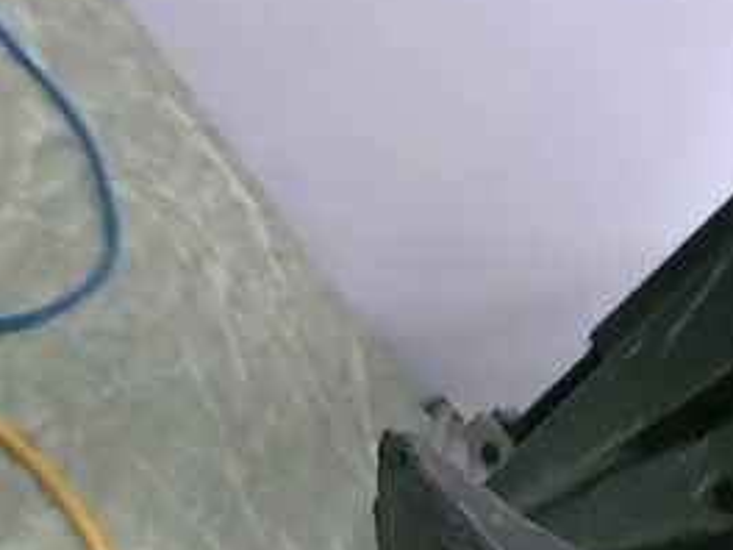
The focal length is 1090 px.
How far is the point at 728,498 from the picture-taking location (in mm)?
205

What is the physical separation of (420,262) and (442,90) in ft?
0.414

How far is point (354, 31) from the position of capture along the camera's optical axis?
0.764 m

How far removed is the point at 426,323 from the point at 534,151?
15.1 centimetres

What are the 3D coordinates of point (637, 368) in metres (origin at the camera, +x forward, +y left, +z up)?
(0.217, -0.051, -0.018)

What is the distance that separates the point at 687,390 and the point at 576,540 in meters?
0.036

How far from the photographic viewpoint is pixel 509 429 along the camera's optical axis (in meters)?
0.274

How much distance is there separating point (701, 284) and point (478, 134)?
0.559 meters

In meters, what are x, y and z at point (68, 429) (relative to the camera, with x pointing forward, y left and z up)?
(0.476, 0.134, -0.070)

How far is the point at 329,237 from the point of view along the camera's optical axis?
2.680 feet

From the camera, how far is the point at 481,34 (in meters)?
0.749

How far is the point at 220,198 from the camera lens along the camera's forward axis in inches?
28.48

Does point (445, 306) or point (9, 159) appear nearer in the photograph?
point (9, 159)

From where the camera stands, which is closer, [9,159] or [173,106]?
[9,159]

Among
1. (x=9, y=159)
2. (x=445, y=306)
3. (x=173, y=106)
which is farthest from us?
(x=445, y=306)

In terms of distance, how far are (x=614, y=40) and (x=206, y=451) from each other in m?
0.385

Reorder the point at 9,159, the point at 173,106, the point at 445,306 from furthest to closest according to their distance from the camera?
the point at 445,306, the point at 173,106, the point at 9,159

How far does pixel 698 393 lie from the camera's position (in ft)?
0.694

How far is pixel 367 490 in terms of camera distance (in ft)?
2.241

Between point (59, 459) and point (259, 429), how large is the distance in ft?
0.552

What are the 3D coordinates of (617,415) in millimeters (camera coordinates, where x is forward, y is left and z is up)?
(213, -47, -27)

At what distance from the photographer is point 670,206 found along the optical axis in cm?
76.3
